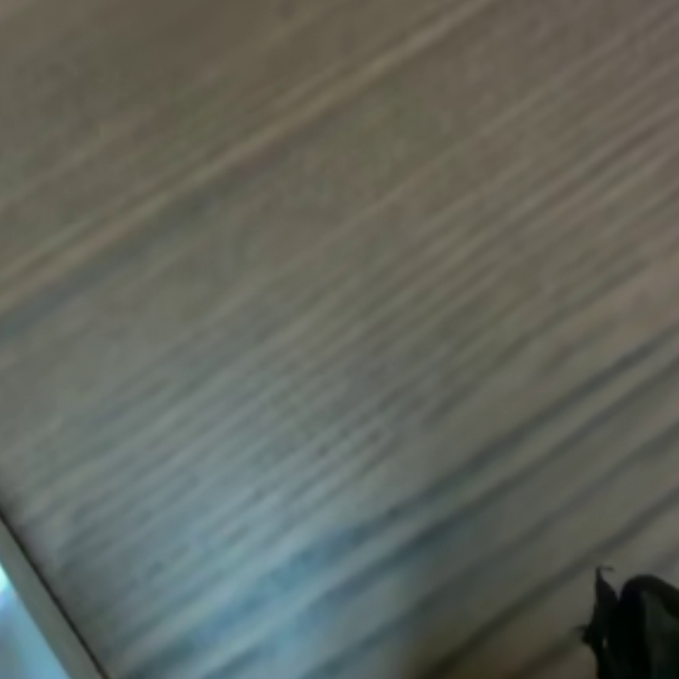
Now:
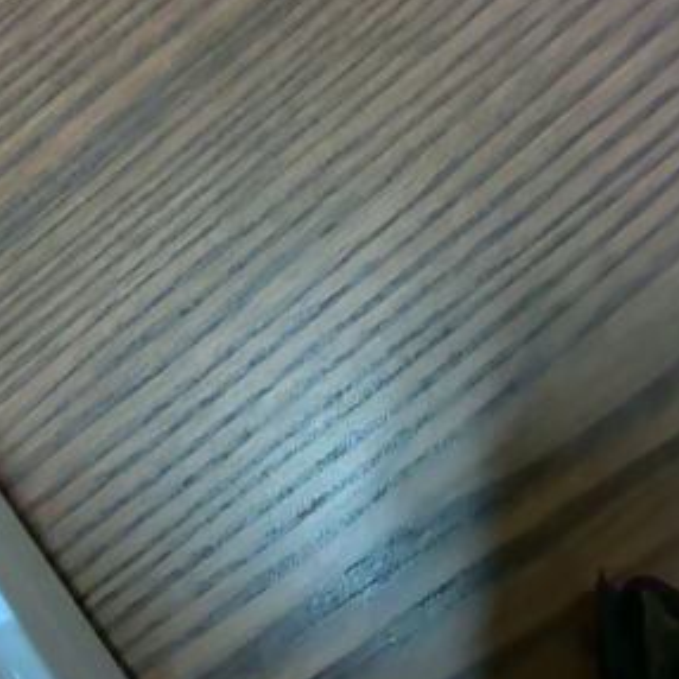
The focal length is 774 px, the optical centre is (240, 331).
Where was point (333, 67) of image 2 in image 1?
[271, 228]
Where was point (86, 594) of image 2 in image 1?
[61, 598]
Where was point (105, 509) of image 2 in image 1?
[82, 533]
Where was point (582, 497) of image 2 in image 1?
[428, 530]
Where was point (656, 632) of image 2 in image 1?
on the gripper
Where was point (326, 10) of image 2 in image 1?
[268, 189]
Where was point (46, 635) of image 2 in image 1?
[38, 614]
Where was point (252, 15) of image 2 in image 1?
[216, 187]
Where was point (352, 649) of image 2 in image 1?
[264, 638]
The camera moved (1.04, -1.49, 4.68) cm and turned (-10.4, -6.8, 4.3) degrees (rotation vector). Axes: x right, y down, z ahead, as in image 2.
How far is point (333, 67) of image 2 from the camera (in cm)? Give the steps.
Match in image 1: (271, 228)
Lens distortion: small
Corrected for the turn = (271, 228) rotated by (10.4, 6.8, -4.3) degrees = (354, 72)
Disparity in x = 354 - 333 = 21 px
Pixels from centre = 354 - 240 = 114 px
Depth = (focal length * move right - pixels from centre * move ahead) / disparity = (774 * 1.04 - 114 * 4.68) / 21 = (804.96 - 533.52) / 21 = 271.44 / 21 = 12.9 cm
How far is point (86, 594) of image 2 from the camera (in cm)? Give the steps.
Match in image 1: (61, 598)
Lens distortion: small
Corrected for the turn = (61, 598) rotated by (10.4, 6.8, -4.3) degrees = (176, 454)
Disparity in y = 454 - 594 = -140 px
Pixels from centre = 454 - 331 = 123 px
Depth = (focal length * move down - pixels from centre * move ahead) / disparity = (774 * (-1.49) - 123 * 4.68) / (-140) = (-1153.26 - 575.64) / (-140) = -1728.9 / (-140) = 12.3 cm
